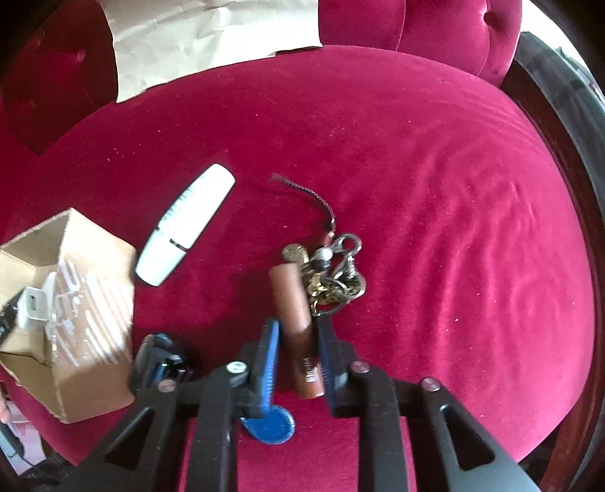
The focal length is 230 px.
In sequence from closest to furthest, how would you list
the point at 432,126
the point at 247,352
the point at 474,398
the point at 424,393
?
1. the point at 424,393
2. the point at 247,352
3. the point at 474,398
4. the point at 432,126

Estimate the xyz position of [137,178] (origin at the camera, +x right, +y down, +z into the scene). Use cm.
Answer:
(-14.6, -7.5, 16.2)

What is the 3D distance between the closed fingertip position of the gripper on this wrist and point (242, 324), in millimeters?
35

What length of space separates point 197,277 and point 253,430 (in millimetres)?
102

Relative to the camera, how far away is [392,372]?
12.1 cm

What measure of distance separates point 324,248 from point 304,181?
0.05 meters

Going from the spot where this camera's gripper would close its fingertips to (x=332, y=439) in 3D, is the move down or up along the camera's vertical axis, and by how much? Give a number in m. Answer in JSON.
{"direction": "down", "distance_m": 0.072}

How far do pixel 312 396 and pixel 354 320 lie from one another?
0.05 meters

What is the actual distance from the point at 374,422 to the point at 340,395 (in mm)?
19

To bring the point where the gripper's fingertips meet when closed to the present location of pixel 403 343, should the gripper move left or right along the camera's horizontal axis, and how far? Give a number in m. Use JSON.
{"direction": "right", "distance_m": 0.062}

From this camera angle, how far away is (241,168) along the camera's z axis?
6.21 inches

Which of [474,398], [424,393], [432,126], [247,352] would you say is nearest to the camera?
[424,393]

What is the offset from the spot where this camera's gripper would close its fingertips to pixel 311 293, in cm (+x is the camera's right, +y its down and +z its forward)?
(0.5, -1.9, -0.3)

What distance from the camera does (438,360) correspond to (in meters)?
0.12

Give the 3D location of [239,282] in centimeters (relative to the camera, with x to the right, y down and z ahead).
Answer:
(-3.6, 1.2, 13.8)

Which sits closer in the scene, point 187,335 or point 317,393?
point 317,393

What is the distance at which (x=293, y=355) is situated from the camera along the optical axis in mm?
109

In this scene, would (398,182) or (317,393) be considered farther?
(398,182)

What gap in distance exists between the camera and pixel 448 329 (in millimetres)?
127

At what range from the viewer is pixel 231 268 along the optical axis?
0.14 m

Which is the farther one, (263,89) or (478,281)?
(263,89)

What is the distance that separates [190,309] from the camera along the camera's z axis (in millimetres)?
134

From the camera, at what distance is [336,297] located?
0.13 metres

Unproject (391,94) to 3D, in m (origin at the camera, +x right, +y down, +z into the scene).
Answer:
(0.093, -0.168, 0.176)

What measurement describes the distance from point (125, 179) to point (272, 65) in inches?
8.00

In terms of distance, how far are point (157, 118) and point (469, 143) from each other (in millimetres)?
327

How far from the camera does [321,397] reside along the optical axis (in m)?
0.12
